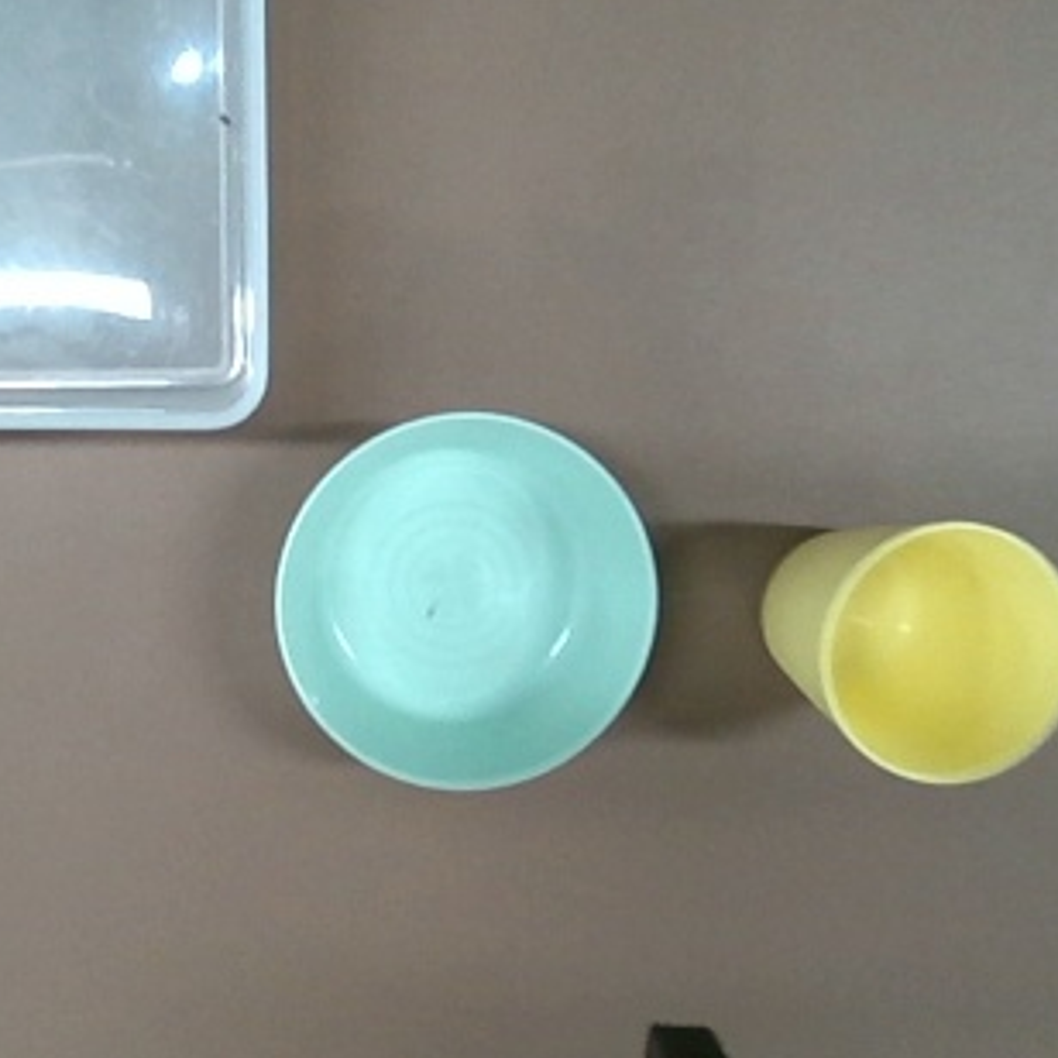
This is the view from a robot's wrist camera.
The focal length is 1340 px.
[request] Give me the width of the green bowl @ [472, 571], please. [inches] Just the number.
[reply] 4.8
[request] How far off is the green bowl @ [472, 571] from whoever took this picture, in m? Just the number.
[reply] 0.456
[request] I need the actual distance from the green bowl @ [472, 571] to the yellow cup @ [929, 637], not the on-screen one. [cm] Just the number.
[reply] 15.5
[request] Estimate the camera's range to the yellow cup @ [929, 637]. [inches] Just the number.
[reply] 17.6
